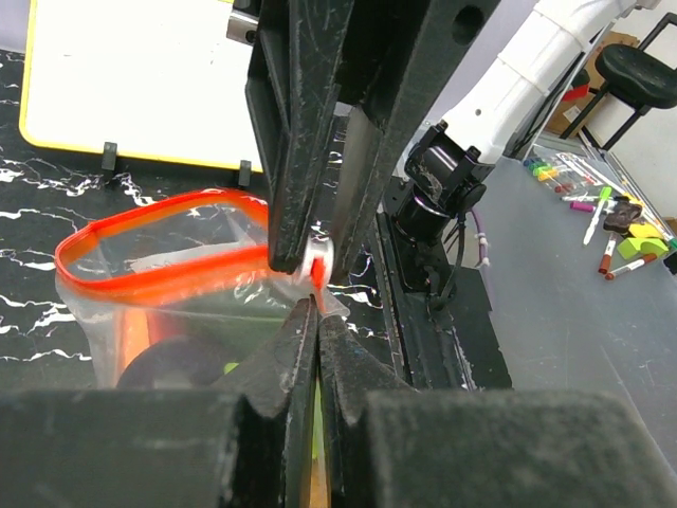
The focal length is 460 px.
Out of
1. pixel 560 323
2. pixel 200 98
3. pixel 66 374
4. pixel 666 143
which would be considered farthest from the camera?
pixel 666 143

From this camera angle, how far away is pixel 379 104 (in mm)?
144

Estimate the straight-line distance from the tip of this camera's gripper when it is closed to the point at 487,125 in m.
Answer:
0.38

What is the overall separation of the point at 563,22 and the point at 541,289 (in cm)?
32.7

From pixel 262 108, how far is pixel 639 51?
2110 mm

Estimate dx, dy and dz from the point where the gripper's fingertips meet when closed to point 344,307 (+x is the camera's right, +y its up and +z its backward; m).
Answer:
(0.013, -0.035, -0.327)

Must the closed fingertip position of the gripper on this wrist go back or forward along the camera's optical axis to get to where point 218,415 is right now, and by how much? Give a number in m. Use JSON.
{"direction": "back", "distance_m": 0.111}

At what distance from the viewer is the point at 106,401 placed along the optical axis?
0.109 ft

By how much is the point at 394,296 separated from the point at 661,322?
0.42 m

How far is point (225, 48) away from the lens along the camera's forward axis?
544 millimetres

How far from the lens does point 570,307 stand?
60.6 cm

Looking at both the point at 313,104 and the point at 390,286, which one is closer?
the point at 313,104

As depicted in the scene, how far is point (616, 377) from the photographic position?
0.55 meters

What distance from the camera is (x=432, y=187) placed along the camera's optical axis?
505 millimetres

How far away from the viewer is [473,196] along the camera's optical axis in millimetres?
499

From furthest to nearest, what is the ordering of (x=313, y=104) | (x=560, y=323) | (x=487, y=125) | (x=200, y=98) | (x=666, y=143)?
1. (x=666, y=143)
2. (x=560, y=323)
3. (x=200, y=98)
4. (x=487, y=125)
5. (x=313, y=104)

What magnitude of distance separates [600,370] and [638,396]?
1.96 inches

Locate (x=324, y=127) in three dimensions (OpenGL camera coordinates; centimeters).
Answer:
(-0.4, 3.4, -12.4)

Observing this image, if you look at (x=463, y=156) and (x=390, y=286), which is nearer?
(x=463, y=156)

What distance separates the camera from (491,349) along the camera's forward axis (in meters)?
0.51

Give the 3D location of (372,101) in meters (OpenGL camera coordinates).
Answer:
(0.011, 0.051, -0.152)

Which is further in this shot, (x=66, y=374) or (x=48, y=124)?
(x=48, y=124)

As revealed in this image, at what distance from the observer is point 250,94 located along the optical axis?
0.544ft

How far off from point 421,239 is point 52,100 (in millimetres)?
440

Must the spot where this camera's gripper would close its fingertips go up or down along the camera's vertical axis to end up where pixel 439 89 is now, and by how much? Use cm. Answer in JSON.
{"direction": "up", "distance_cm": 6.7}

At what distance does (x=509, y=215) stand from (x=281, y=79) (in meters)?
0.63

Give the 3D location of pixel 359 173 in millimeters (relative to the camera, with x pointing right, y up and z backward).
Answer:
(7, 26, -147)
